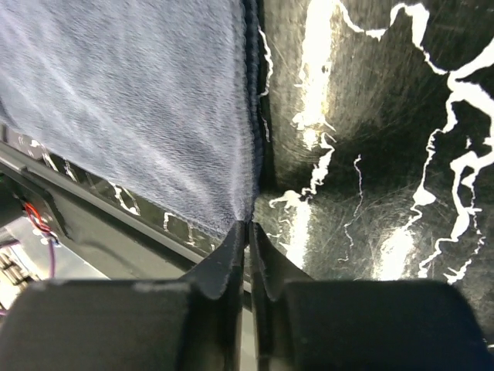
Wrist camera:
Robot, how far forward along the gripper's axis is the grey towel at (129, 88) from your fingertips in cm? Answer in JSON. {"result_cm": 6.7}
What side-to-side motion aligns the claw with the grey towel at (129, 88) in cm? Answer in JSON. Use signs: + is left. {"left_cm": 6.4}
